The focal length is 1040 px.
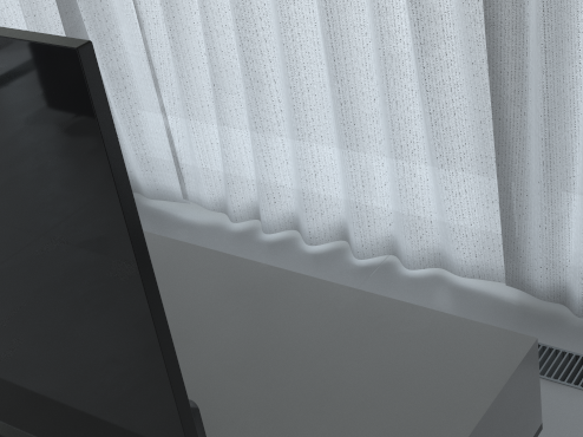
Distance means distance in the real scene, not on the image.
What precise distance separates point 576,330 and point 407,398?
978 mm

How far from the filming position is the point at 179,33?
2.82 meters

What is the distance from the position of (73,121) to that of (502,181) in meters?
1.61

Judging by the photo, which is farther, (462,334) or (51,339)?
(462,334)

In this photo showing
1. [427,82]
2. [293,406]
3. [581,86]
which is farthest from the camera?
[427,82]

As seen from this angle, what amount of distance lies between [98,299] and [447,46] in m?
1.45

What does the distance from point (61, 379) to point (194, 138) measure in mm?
1806

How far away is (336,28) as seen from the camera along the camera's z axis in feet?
8.17

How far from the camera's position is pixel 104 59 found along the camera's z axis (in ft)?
10.1

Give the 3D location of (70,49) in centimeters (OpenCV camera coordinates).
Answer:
(-19, -15, 93)

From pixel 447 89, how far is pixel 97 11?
3.68ft

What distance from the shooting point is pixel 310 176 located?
2825 mm

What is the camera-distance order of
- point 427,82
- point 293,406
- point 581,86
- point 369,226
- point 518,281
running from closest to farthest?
point 293,406 → point 581,86 → point 427,82 → point 518,281 → point 369,226

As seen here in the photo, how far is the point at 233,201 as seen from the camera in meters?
3.07

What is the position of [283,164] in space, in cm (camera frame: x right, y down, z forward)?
(-2, -15, 291)

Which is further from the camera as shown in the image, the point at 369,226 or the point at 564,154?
the point at 369,226

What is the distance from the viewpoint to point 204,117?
298 centimetres

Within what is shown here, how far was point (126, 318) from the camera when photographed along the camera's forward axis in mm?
1104

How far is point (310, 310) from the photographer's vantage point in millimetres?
1870

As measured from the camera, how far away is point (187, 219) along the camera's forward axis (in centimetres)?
322

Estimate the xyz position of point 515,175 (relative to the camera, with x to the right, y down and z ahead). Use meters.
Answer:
(0.52, -0.10, 2.41)

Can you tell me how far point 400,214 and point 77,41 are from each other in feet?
5.99

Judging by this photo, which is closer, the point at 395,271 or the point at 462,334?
the point at 462,334
